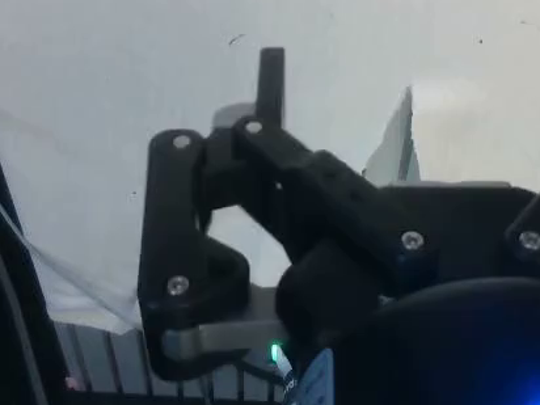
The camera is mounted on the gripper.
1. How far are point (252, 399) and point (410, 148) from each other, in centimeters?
51.3 cm.
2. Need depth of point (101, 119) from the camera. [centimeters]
73.3 cm.
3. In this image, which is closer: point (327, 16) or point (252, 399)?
Point (327, 16).
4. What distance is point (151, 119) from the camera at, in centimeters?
72.7 cm.
